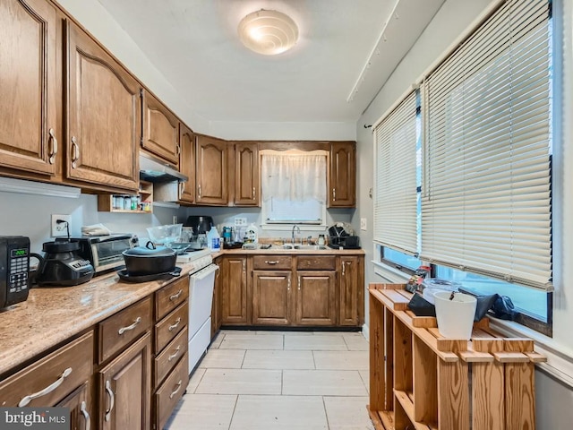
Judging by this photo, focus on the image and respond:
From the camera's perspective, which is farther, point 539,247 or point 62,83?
point 62,83

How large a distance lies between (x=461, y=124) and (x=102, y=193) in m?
2.17

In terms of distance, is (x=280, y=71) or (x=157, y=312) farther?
(x=280, y=71)

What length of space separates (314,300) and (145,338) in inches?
74.5

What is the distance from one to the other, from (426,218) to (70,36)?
2.05 metres

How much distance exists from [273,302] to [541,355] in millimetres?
2290

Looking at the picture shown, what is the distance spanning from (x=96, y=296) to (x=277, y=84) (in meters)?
2.14

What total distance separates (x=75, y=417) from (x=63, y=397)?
115 mm

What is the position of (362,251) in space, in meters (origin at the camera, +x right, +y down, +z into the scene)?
(0.84, 0.40, 2.82)

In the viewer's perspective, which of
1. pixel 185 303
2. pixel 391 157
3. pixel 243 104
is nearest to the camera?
pixel 185 303

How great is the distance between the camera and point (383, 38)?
5.55 ft

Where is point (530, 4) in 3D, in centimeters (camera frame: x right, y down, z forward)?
(84, -72, 87)

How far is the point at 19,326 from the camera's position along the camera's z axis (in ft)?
2.59

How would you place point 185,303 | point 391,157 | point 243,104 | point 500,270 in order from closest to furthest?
1. point 500,270
2. point 185,303
3. point 391,157
4. point 243,104

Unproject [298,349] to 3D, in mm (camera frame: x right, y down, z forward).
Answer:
(116, 1296, 2434)

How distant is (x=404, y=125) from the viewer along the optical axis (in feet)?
6.02

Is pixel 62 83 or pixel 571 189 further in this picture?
pixel 62 83

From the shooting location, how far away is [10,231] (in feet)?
4.03

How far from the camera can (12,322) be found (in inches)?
32.1

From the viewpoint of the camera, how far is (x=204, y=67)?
210cm

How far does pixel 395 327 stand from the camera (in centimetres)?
133

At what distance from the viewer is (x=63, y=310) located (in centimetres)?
94

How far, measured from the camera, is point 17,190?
1.24m
